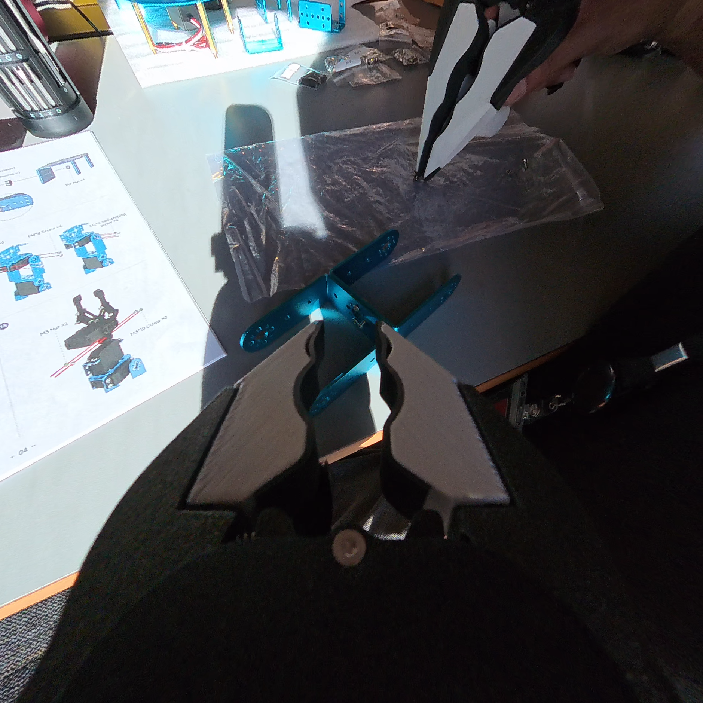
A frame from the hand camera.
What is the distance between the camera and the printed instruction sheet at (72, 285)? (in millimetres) 203
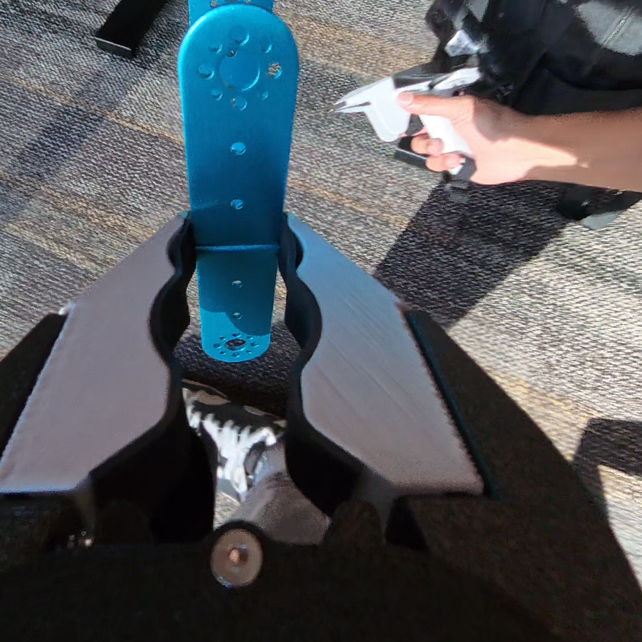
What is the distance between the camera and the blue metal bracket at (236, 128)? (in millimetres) 104
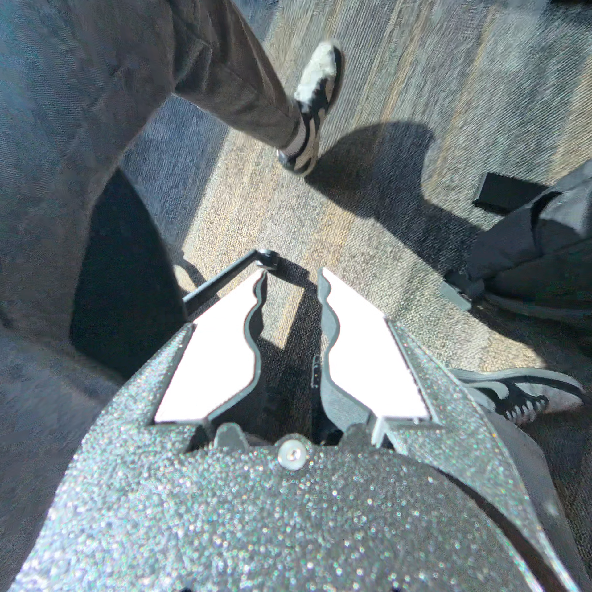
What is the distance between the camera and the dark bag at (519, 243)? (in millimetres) 379
